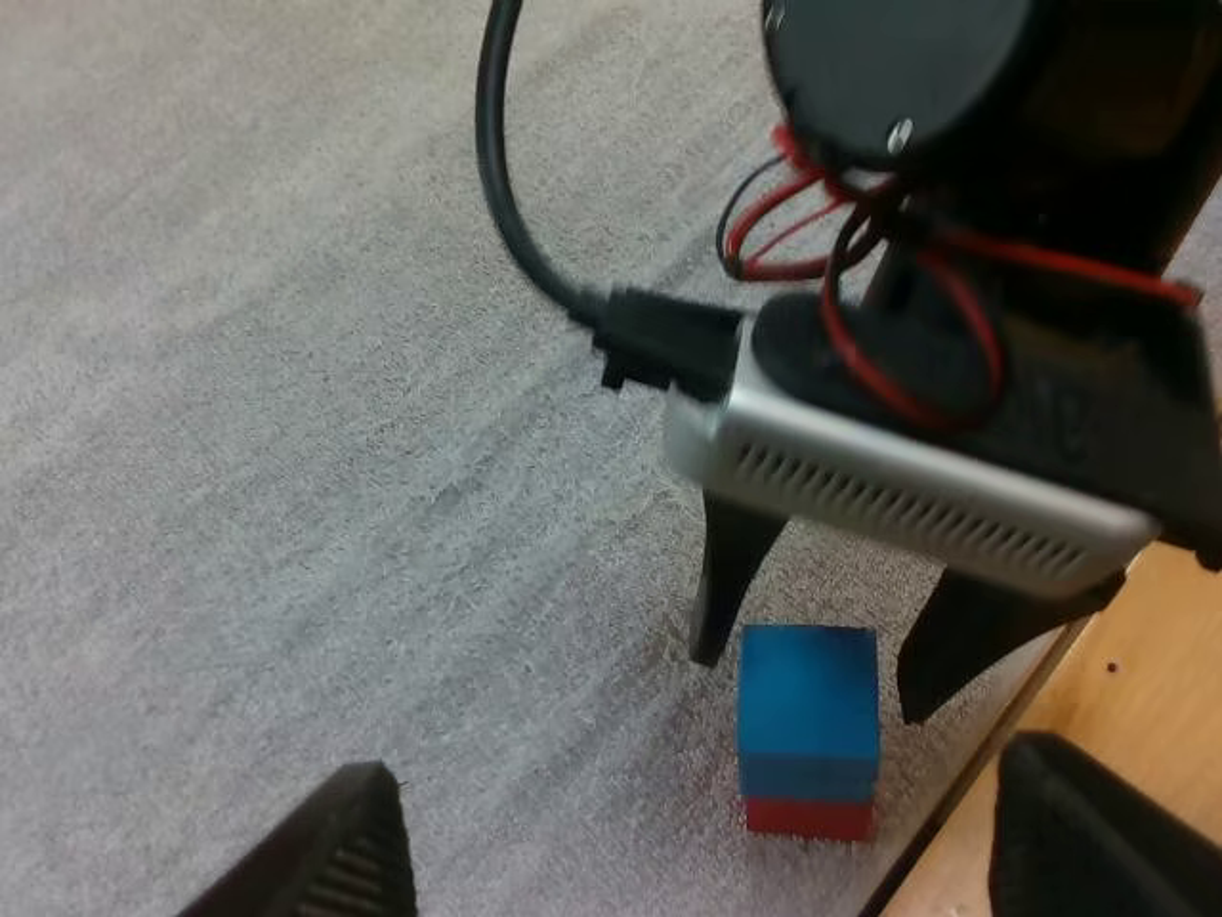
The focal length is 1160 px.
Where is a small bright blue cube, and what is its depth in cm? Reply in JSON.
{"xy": [808, 679], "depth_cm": 32.3}
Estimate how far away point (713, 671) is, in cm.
41.6
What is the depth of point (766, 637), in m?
0.331
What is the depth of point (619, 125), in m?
0.572
